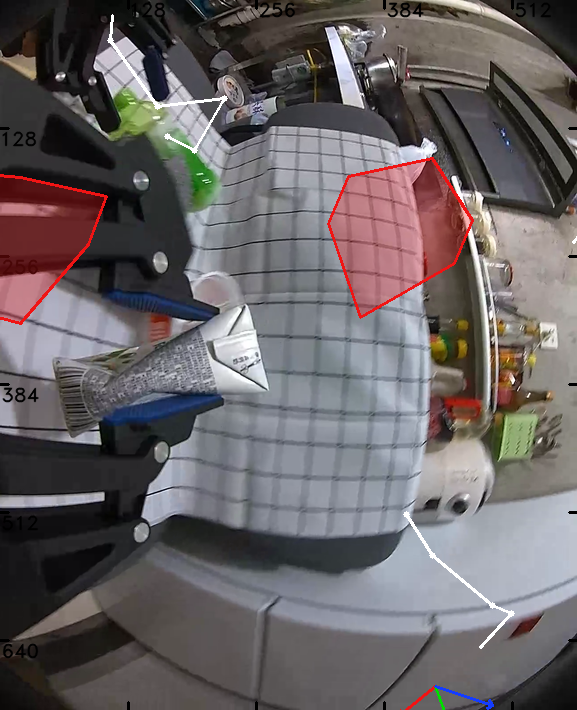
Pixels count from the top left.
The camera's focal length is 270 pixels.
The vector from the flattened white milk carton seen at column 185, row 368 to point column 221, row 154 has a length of 0.520 meters.
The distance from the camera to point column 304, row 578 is 0.377 meters.
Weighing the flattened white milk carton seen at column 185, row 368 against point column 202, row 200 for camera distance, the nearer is the flattened white milk carton seen at column 185, row 368.
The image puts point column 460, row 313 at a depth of 0.704 meters.
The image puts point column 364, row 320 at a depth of 0.347 meters.
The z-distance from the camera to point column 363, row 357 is 0.346 meters.
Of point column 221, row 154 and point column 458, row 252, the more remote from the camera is point column 458, row 252.
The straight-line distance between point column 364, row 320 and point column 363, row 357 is 0.049 meters.
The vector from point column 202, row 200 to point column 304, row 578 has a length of 0.641 meters.
